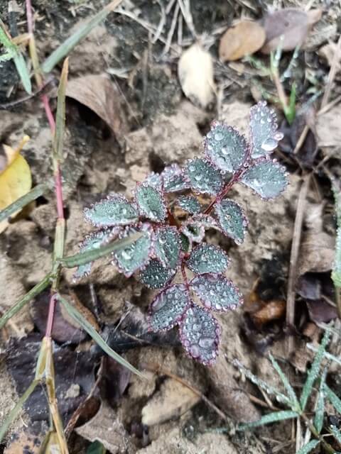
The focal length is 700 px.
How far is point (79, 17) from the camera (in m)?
0.35
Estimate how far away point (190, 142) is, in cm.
33.8
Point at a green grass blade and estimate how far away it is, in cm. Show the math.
Position in the image: (60, 115)
Opposite edges: (57, 161), (65, 58)
Apparent span = √((65 - 57)² + (161 - 58)²) = 103 px
Real span ≈ 4.1 cm
Depth = focal length · real span / apparent span = 700 · 4.1 / 103 = 27.9 cm
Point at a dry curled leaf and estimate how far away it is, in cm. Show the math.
Position in the image: (99, 100)
Opposite edges: (77, 78), (126, 127)
Apparent span = √((126 - 77)² + (127 - 78)²) = 69 px
Real span ≈ 3.3 cm
Depth = focal length · real span / apparent span = 700 · 3.3 / 69 = 33.5 cm
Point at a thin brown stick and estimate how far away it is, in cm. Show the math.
Position in the image: (295, 257)
Opposite edges: (288, 354), (307, 174)
Apparent span = √((307 - 288)² + (354 - 174)²) = 181 px
Real span ≈ 8.4 cm
Depth = focal length · real span / apparent span = 700 · 8.4 / 181 = 32.5 cm
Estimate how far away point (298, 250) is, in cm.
32.6
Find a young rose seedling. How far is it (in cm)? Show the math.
Position in the image: (188, 234)
Opposite edges: (150, 325), (261, 102)
Apparent span = √((261 - 150)² + (325 - 102)²) = 249 px
Real span ≈ 9.8 cm
Depth = focal length · real span / apparent span = 700 · 9.8 / 249 = 27.6 cm
